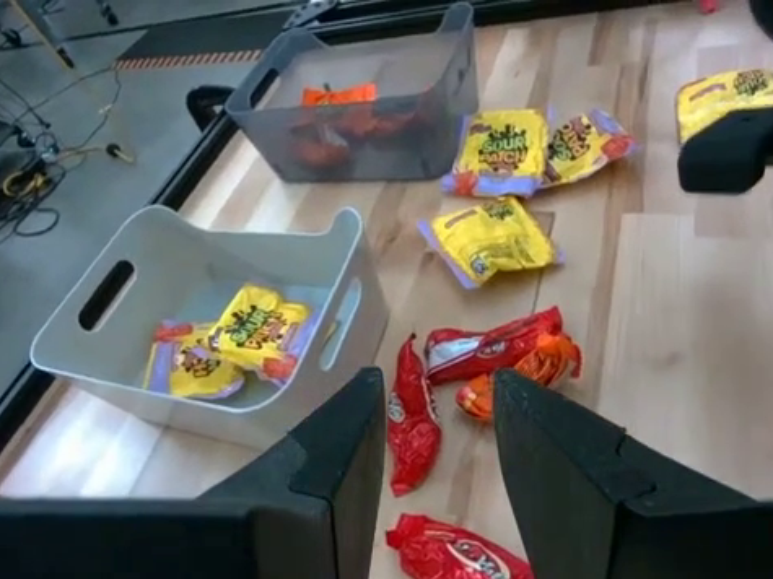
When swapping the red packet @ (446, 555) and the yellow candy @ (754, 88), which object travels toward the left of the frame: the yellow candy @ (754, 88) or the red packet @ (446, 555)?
the yellow candy
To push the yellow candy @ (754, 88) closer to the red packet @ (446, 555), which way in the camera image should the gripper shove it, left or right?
left
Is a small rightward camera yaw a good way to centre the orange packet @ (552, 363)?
yes
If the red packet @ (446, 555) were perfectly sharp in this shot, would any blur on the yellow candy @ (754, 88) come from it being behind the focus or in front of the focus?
behind the focus
